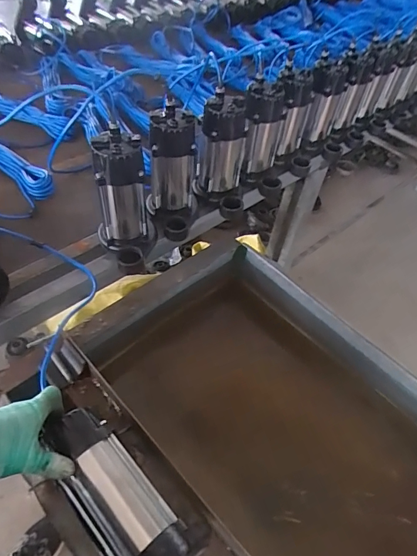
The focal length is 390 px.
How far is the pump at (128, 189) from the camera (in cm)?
74.0
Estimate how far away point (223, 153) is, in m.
0.82
